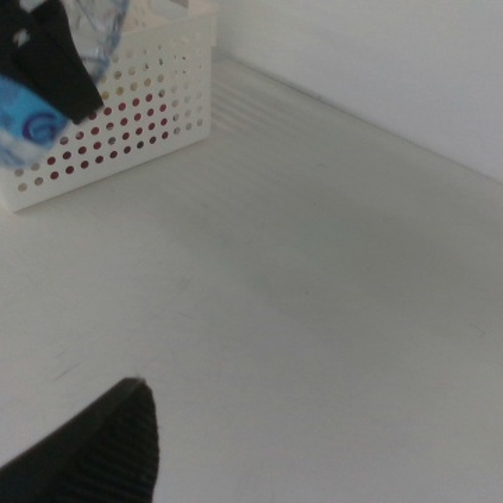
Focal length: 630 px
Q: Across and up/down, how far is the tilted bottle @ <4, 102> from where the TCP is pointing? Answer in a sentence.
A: The move is 18.1 centimeters left and 2.5 centimeters up.
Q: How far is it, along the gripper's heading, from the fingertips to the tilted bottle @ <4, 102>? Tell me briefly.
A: Approx. 26.1 centimeters.
